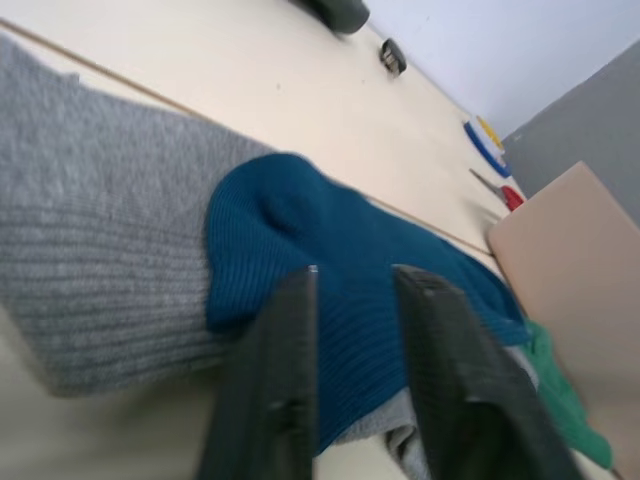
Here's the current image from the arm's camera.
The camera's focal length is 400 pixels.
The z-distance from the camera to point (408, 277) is 86mm.
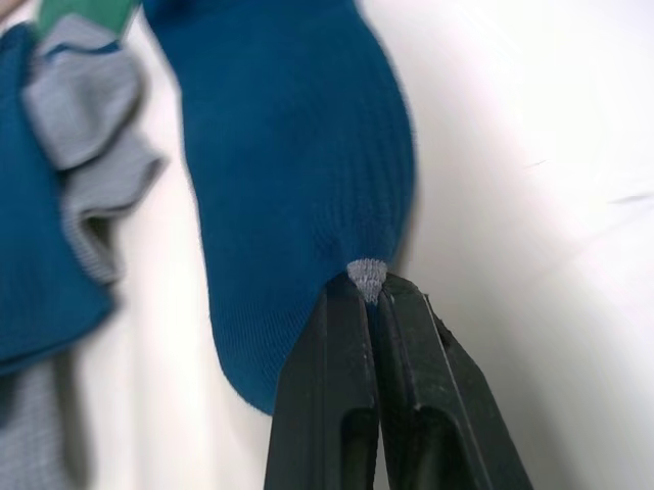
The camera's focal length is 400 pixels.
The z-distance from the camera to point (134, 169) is 167mm.
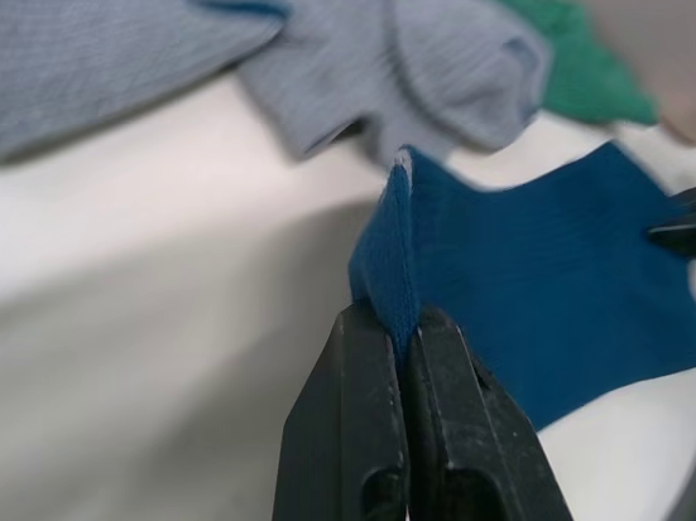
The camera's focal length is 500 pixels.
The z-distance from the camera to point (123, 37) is 130mm.
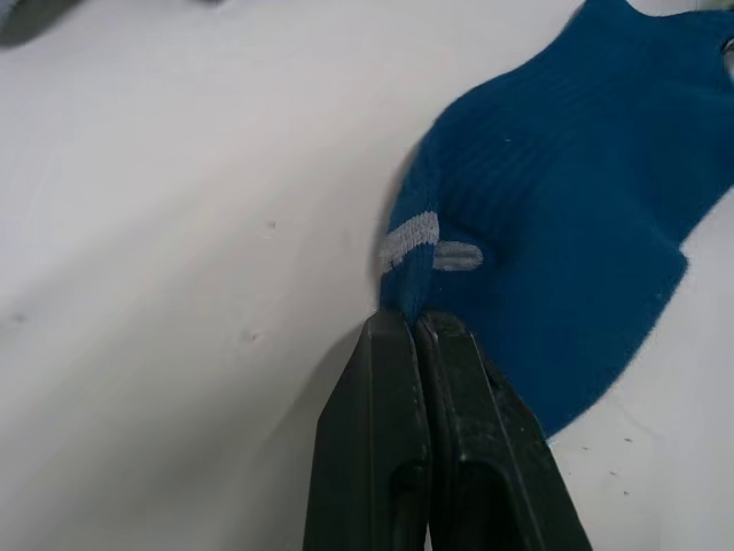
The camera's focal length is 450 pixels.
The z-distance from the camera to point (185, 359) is 95mm.
